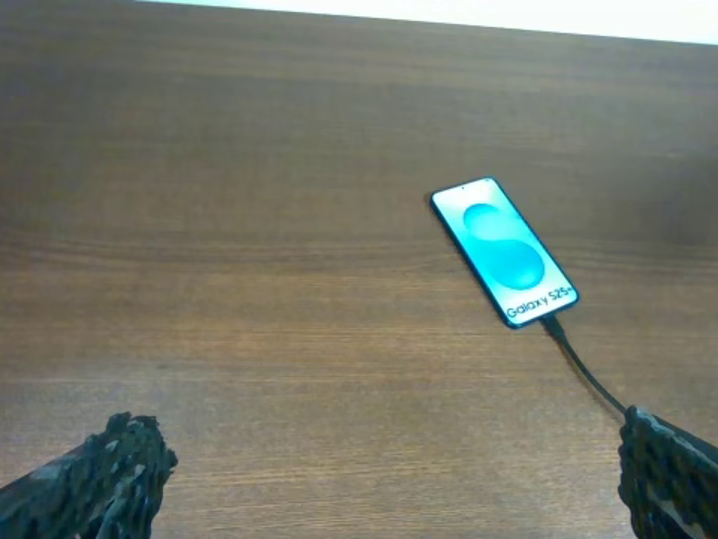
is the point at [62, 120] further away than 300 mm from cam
Yes
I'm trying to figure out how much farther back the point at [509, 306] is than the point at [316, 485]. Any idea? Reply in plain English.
The distance from the camera to the point at [509, 306] minus the distance to the point at [316, 485] comes out to 77 mm.
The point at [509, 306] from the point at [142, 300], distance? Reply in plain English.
In the real scene, the point at [509, 306] and the point at [142, 300] are separated by 302 mm, point to point.
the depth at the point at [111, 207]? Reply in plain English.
The z-distance from the camera to the point at [111, 207] is 455 mm.
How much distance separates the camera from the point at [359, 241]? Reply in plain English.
In camera coordinates, the point at [359, 241] has a depth of 447 mm.
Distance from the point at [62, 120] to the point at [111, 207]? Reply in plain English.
A string stretched from the point at [111, 207] to the point at [62, 120] would measure 136 mm.
